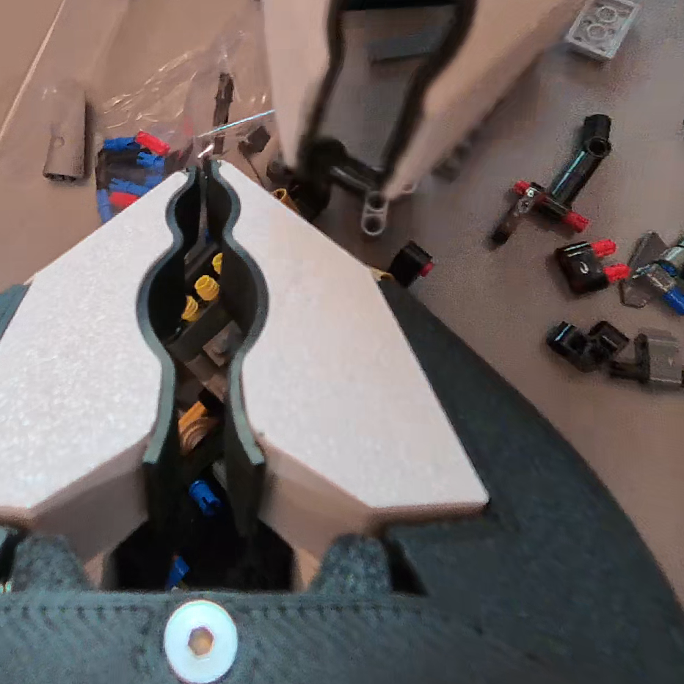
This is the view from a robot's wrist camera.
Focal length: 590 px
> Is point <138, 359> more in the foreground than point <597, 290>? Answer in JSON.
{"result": true}
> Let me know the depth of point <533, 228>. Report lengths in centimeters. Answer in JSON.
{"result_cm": 20.6}
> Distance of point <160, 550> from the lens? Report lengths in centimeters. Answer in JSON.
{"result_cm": 16.1}
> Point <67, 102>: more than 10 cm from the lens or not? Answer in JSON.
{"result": true}
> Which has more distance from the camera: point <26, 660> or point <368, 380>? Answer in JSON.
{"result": "point <368, 380>"}
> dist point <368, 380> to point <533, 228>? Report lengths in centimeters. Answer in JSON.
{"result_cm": 14.2}
